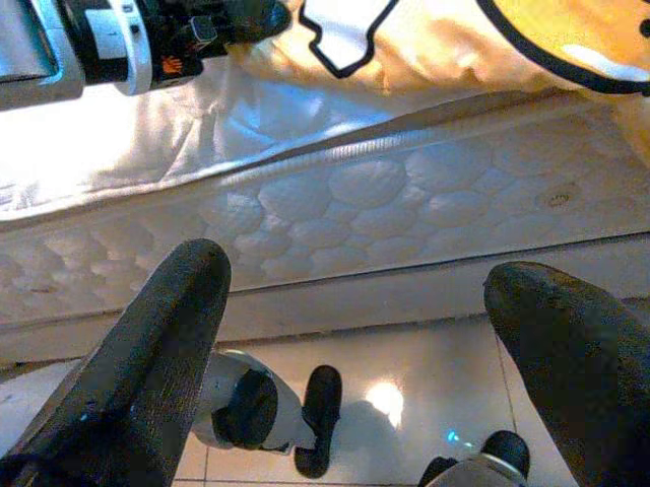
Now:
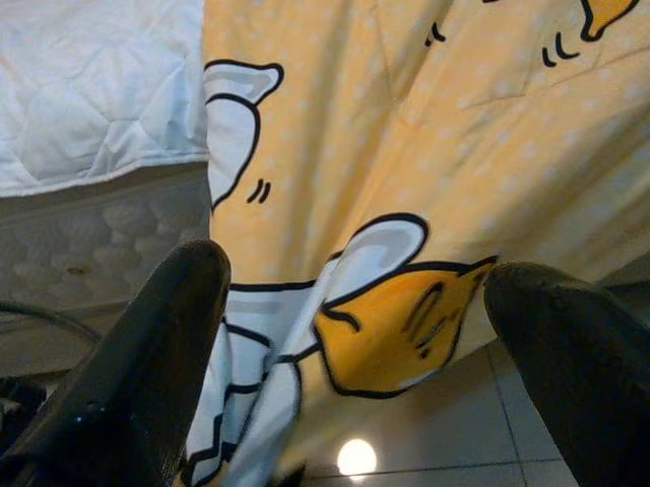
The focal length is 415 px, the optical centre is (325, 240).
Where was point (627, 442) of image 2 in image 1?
on the gripper
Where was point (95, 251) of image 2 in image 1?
[56, 271]
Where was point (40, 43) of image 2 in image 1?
out of view
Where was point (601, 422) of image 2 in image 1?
on the gripper
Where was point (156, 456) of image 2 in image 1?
on the gripper
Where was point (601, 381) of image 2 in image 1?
on the gripper
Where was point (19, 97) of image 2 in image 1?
out of view
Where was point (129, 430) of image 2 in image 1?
on the gripper
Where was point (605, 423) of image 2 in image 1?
on the gripper
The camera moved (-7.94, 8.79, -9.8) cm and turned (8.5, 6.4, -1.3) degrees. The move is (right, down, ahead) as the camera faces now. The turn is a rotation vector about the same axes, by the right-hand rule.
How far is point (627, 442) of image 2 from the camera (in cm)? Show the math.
Same point in image 1: it moves with the camera, so can't triangulate
Estimated depth ~ 6.3 cm
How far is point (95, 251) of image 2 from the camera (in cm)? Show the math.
Same point in image 1: (56, 271)
Lens distortion: small
With the camera's turn undone = (56, 271) rotated by (-8.5, -6.4, 1.3) degrees = (-24, 332)
Parallax in x = -24 - 95 = -119 px
Pixels from centre = -24 - 325 = -349 px
Depth = (focal length * move right - pixels from centre * move ahead) / parallax = (415 * (-7.94) - (-349) * (-9.8)) / (-119) = (-3295.1 - 3420.2) / (-119) = -6715.3 / (-119) = 56.4 cm
